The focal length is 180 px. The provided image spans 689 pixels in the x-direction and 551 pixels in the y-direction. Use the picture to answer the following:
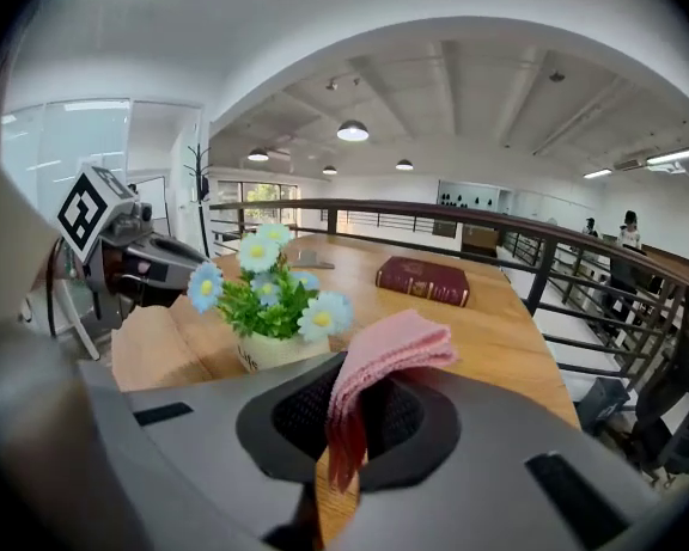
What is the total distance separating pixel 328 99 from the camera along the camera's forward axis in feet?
9.314

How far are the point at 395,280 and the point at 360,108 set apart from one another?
4.607 meters

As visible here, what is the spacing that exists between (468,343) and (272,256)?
1.048 feet

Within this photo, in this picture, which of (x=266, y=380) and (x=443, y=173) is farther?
(x=443, y=173)

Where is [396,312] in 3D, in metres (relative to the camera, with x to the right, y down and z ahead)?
(0.104, 0.075, 0.351)

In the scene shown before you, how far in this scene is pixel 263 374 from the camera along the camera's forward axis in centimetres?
7.7

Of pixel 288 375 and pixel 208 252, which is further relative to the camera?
pixel 208 252

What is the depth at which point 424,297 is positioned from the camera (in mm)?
396

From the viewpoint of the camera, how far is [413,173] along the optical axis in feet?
15.845

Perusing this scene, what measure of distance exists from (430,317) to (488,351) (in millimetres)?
125

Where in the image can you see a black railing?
(535, 252)

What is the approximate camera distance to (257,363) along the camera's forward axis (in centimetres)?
18.3

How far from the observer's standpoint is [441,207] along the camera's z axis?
2.501 feet

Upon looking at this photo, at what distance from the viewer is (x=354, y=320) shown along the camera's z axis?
1.067 ft

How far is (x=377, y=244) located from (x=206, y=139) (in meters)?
2.507

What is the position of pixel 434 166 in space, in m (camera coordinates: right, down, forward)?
(2.598, -3.163, 4.386)

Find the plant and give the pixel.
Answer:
[272, 305]

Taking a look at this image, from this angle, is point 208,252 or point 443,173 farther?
point 443,173

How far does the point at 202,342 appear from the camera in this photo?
24.5 cm
